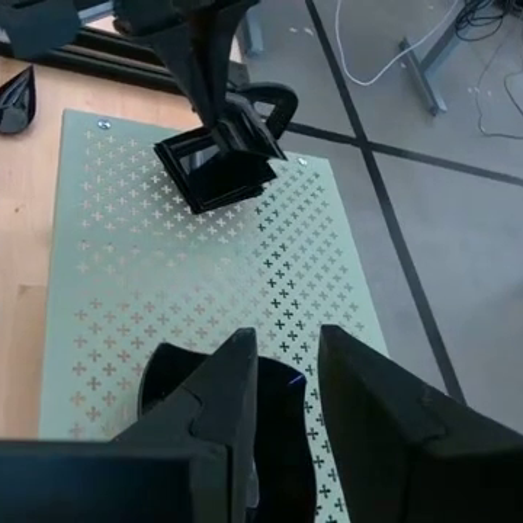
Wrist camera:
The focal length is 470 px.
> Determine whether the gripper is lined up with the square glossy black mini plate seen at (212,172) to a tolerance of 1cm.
No
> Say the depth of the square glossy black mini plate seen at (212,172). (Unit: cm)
33.5
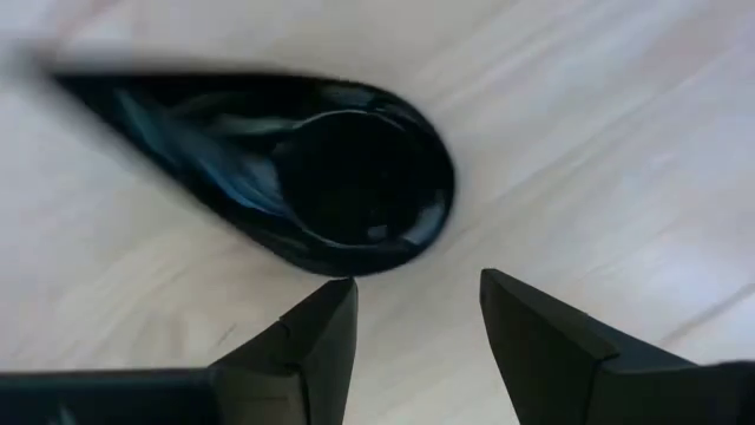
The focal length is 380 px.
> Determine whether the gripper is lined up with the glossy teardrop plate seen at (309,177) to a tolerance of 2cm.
No
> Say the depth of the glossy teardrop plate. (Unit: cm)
10.4
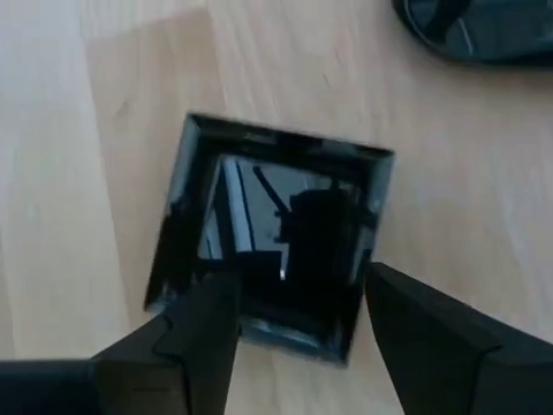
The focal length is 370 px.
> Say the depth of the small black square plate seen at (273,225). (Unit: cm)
11.7
